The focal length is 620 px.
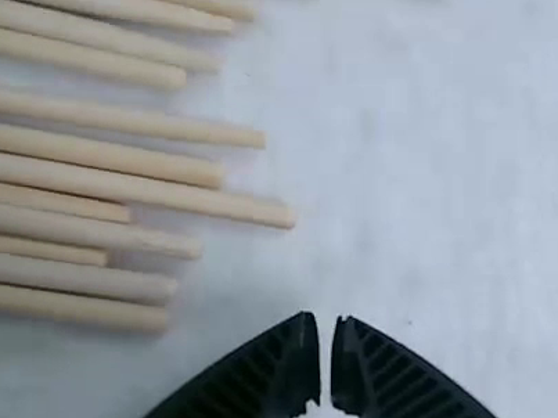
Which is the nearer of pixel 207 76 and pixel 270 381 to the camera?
pixel 270 381

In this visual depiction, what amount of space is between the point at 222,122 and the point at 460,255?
0.067m

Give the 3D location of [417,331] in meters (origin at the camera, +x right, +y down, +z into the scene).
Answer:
(0.034, 0.030, 0.151)

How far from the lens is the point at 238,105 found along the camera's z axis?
150 mm

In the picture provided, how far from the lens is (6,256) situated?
0.137 m

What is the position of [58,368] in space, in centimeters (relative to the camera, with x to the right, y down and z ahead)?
(-4.7, 3.5, 14.1)

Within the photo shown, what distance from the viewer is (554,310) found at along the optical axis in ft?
0.510

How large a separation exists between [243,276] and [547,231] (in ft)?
0.262

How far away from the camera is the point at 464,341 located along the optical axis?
0.498 ft

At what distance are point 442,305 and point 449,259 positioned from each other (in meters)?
0.012

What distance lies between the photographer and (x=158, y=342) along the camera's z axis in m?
0.143

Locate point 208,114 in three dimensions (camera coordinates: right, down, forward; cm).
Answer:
(-1.6, -2.2, 14.9)

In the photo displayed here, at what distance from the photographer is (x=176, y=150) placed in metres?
0.146

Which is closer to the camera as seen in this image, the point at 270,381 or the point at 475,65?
the point at 270,381

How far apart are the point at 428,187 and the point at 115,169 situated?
0.073 m

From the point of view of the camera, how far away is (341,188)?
15.1cm

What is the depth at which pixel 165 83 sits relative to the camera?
5.79 inches

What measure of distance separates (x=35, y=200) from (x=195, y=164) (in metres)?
0.034

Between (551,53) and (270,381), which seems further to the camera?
(551,53)

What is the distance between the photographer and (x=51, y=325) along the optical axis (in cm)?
14.2

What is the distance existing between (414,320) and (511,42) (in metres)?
0.077
